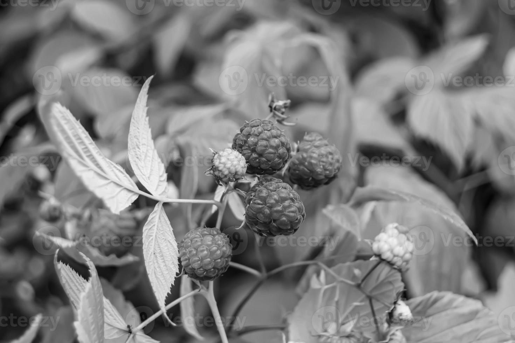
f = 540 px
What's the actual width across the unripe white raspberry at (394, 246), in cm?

Around 1.4 centimeters.

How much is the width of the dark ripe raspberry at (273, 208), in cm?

Around 1.7 centimeters.

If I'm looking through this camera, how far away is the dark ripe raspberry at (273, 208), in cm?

Around 14.9 centimeters.

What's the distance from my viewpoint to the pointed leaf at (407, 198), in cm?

Around 17.6 centimeters.

